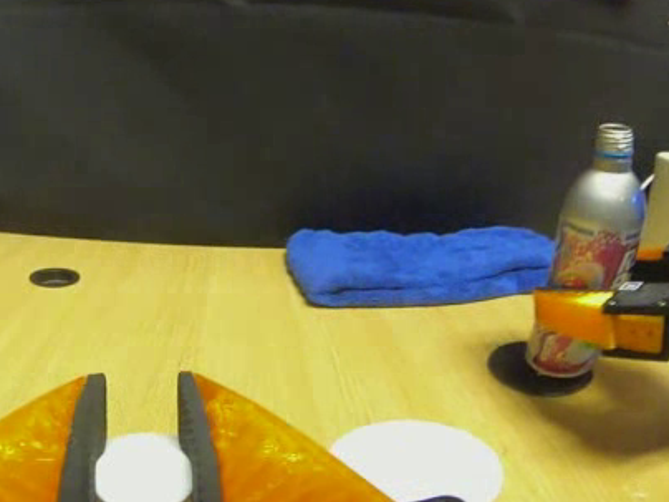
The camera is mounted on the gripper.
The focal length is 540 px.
The estimated depth of the white teacup lid at column 141, row 481 from the camera is 10.0 cm.
The estimated depth of the spot at pixel column 242, row 5 from the camera is 53.0 cm.
The estimated depth of the coaster at column 517, row 370 from the camera is 42.9 cm.
The estimated depth of the spot at pixel column 95, row 17 from the camera is 50.3 cm.
The estimated depth of the spot at pixel column 534, row 257 from the camera is 59.2 cm.
